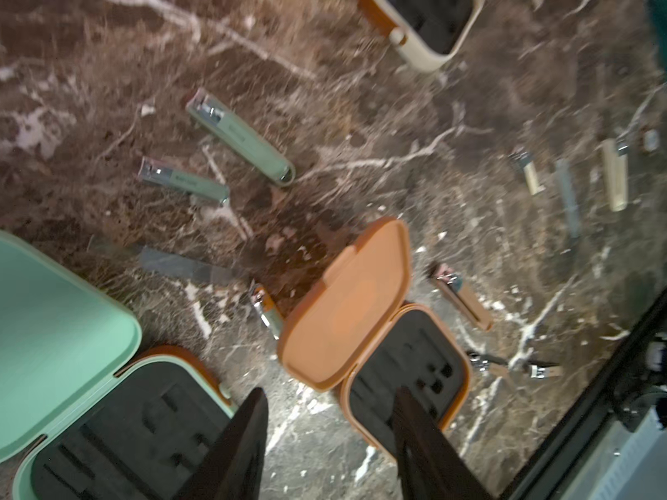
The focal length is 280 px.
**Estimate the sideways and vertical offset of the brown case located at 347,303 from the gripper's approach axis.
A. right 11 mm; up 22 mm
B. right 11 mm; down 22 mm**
B

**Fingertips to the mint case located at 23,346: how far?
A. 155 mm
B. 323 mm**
A

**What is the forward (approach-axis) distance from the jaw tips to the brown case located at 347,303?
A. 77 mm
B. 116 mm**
A

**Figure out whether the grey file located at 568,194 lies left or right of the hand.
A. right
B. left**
A

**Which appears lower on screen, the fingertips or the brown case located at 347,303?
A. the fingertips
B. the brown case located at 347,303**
A

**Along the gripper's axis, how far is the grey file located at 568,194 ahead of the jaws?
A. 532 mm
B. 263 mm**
B

